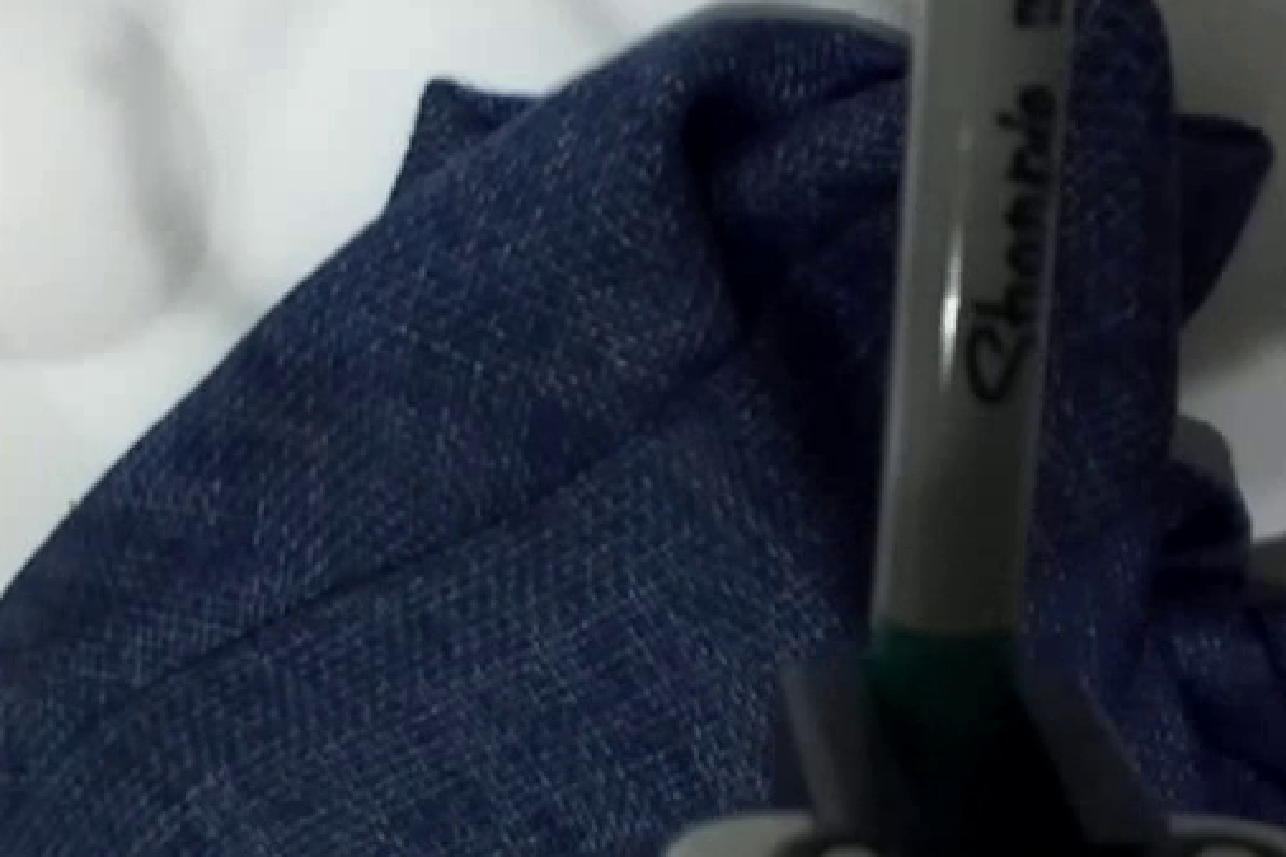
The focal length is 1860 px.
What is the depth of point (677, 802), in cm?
36.5
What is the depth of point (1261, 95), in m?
0.371
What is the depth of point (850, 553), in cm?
34.6
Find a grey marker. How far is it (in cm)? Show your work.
Location: (984, 166)
Endpoints: (907, 142), (1064, 154)
Size in pixels = √((1064 − 907)² + (154 − 142)²) = 157 px
Actual size ≈ 1.2 cm
Depth = focal length × actual size / size in pixels = 1860 × 1.2 / 157 = 14.2 cm
